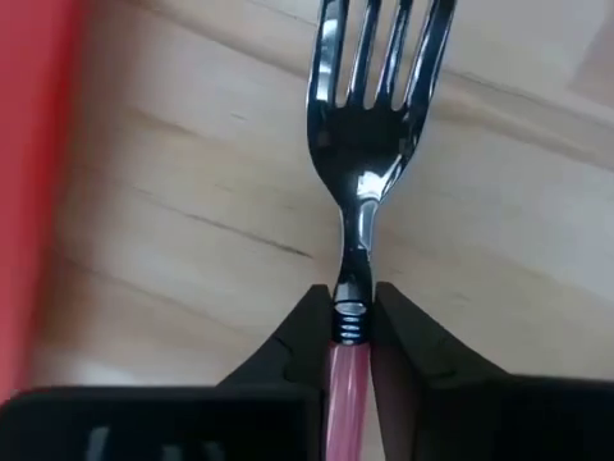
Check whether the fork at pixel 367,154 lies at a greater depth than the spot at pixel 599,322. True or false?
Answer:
false
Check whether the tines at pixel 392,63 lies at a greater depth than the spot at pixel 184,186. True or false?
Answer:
false
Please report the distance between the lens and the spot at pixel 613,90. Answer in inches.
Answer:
~4.1 inches
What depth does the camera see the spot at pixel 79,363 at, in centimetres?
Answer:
~14.7 centimetres
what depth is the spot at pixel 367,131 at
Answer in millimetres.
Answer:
~100 millimetres
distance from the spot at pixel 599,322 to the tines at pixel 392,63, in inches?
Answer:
~3.8 inches
